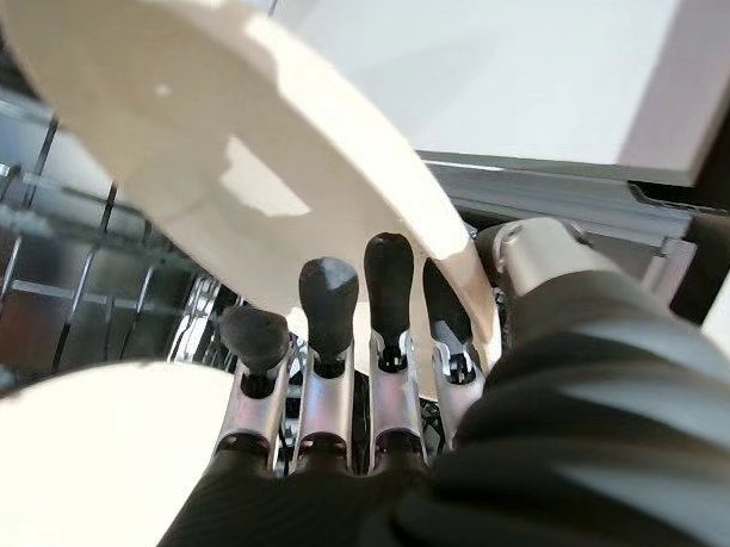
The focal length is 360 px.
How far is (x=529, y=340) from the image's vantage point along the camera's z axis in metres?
0.055

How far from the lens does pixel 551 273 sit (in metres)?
0.066

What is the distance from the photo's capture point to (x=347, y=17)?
38.0 cm

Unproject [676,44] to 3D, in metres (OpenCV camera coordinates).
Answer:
(0.140, -0.103, 0.169)

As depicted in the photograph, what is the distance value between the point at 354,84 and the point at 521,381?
35.1cm

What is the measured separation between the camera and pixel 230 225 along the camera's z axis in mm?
207

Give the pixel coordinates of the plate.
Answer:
(221, 147)

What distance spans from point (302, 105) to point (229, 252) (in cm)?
16.4

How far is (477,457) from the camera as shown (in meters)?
0.047

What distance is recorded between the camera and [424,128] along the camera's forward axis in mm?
268

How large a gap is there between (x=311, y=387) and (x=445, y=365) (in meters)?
0.041

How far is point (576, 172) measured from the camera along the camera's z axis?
198 mm

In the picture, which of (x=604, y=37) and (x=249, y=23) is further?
(x=604, y=37)

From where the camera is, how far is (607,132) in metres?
0.182

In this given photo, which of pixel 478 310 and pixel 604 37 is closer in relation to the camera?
pixel 478 310

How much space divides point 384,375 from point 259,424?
39 millimetres

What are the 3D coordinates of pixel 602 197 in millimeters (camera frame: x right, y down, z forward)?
(123, -39, 194)

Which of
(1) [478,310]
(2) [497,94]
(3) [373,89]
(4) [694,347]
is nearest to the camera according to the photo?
(4) [694,347]
